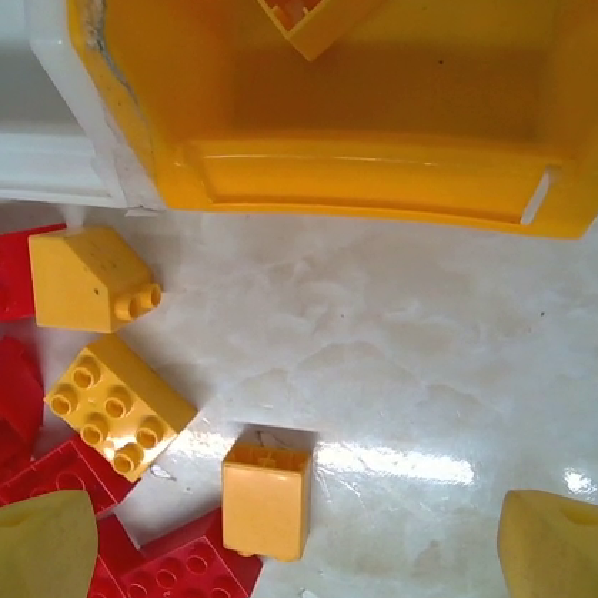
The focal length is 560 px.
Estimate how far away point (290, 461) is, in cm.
21.2
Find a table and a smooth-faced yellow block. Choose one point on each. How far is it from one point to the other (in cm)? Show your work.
Table: at (524, 371), depth ≈ 19.2 cm
Smooth-faced yellow block: at (266, 500), depth ≈ 20.9 cm
Gap in the image plane ≈ 10.3 cm
Depth gap = 20.9 - 19.2 = 1.7 cm
Distance = √(gap in the image plane² + depth gap²) = √(10.3² + 1.7²) = 10.4 cm
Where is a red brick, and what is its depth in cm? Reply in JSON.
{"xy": [187, 578], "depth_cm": 22.2}
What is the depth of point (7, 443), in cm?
23.4
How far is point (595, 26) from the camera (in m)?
0.128
